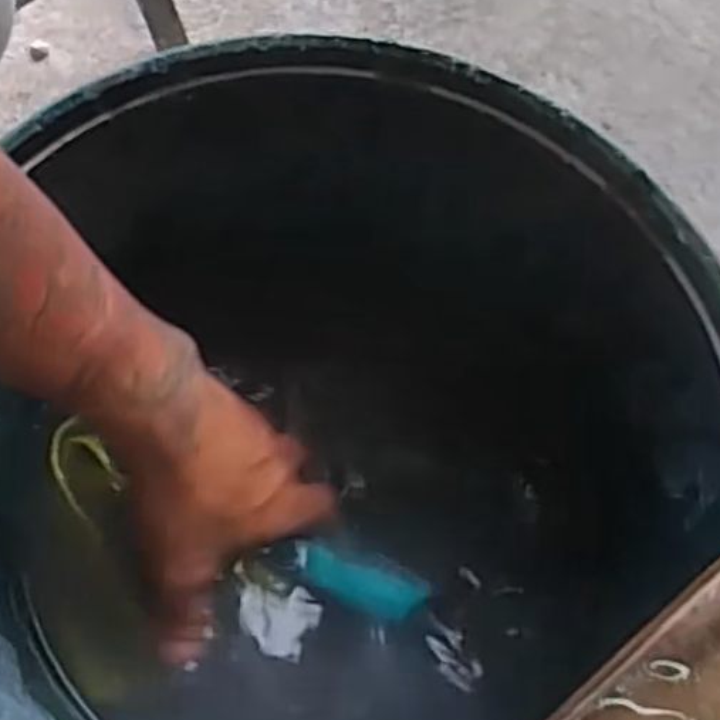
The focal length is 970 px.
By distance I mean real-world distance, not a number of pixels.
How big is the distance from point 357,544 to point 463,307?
0.411ft

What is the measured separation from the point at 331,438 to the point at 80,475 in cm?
12.7

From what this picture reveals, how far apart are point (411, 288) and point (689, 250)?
0.470 feet

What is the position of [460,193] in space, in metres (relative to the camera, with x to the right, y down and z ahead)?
(0.042, -0.073, 0.433)

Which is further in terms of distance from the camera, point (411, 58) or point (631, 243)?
point (631, 243)

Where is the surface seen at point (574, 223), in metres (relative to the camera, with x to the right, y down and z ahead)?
(0.088, -0.057, 0.424)

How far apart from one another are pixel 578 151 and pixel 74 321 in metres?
0.193

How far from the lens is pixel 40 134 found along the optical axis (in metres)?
0.357

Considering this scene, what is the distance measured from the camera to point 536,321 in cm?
45.2

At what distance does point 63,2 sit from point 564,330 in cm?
51.6

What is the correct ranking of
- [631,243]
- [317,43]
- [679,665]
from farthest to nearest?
[631,243] → [317,43] → [679,665]

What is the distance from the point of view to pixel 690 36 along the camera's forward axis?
30.09 inches

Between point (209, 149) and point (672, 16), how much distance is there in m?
0.489

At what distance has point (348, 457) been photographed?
48.6cm

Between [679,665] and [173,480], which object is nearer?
[679,665]

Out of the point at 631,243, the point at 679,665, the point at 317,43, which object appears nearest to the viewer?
the point at 679,665

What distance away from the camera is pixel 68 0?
2.436 feet

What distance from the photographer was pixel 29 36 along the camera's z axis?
0.739 meters

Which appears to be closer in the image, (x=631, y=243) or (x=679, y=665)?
(x=679, y=665)

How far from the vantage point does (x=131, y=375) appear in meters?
0.342

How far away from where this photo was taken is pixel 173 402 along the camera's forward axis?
1.183ft

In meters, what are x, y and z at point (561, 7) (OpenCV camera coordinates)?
(0.150, -0.269, 0.767)

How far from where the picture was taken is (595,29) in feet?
2.504
